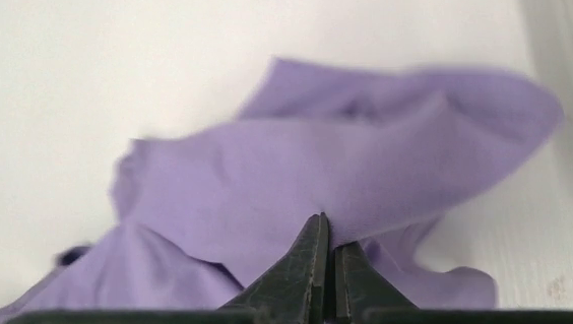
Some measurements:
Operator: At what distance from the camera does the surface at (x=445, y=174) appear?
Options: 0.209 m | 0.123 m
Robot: 0.209 m
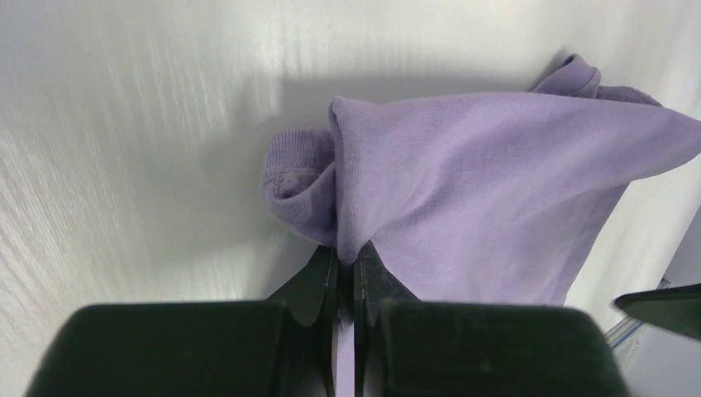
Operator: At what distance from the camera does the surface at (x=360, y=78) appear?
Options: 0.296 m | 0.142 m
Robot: 0.142 m
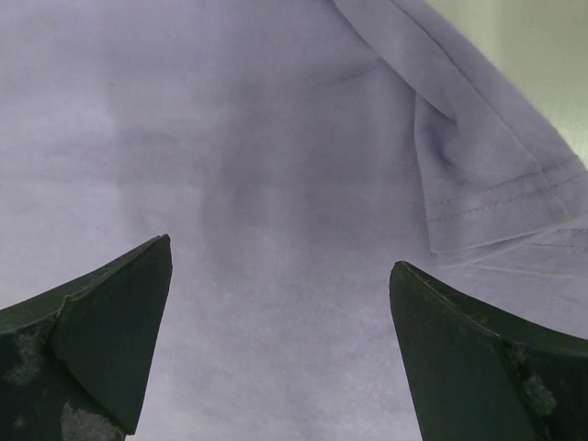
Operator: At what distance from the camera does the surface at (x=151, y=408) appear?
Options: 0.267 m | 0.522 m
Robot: 0.267 m
